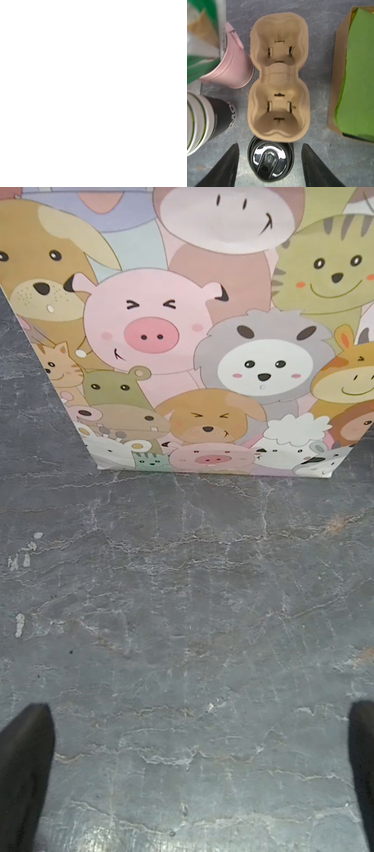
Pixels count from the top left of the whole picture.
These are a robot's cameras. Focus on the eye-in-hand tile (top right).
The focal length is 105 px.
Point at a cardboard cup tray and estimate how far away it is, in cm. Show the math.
Position in the image: (278, 81)
Edge pixels: (278, 13), (278, 141)
Apparent size = 141 - 13 = 128 px
Actual size ≈ 21.8 cm
Distance = focal length · actual size / apparent size = 105 · 21.8 / 128 = 17.9 cm
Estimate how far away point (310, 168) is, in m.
0.065
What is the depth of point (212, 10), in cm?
8.8
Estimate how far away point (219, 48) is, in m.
0.133
